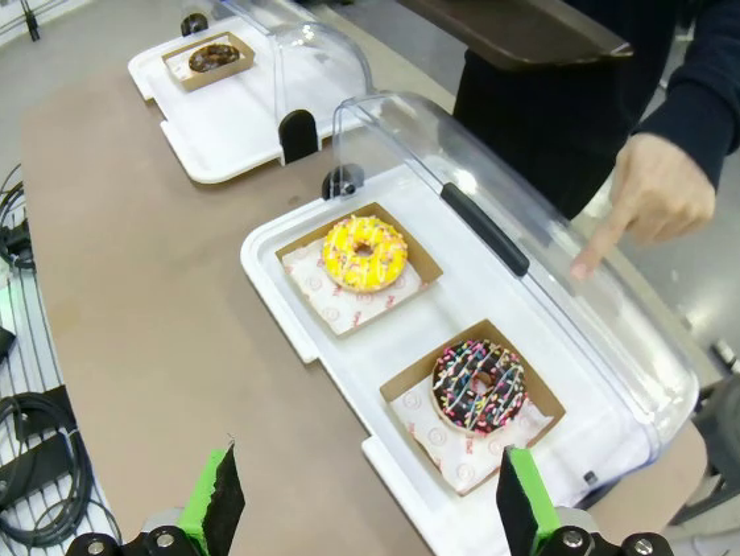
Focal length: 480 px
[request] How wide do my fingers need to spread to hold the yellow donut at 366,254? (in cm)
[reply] Just about 9.4cm.
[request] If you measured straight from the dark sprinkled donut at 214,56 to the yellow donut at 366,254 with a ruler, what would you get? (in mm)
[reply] Roughly 524mm in a straight line.
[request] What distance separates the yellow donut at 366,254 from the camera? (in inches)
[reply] About 20.7in from the camera.
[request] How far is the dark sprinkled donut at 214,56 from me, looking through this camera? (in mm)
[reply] It's about 730mm away.
